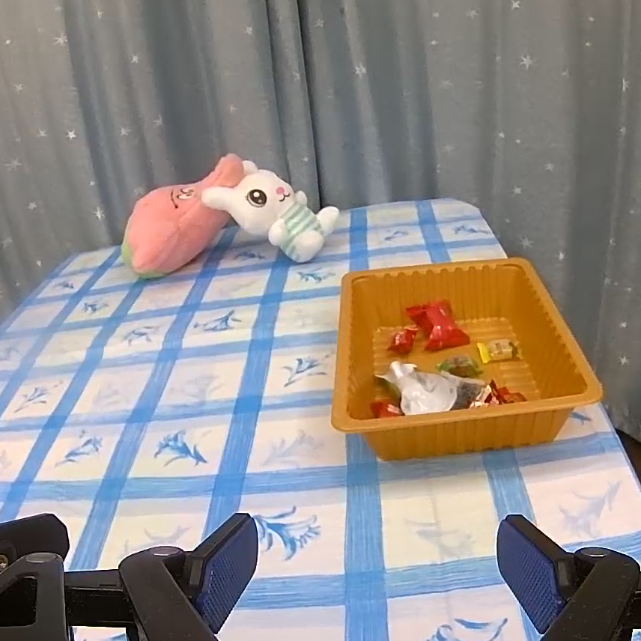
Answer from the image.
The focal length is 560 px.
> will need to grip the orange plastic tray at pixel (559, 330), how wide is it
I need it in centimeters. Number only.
21.6
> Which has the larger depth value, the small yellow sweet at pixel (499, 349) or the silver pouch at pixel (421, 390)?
small yellow sweet
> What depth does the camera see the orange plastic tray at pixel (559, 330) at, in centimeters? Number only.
49.6
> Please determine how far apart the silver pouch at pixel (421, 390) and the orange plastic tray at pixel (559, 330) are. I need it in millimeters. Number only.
140
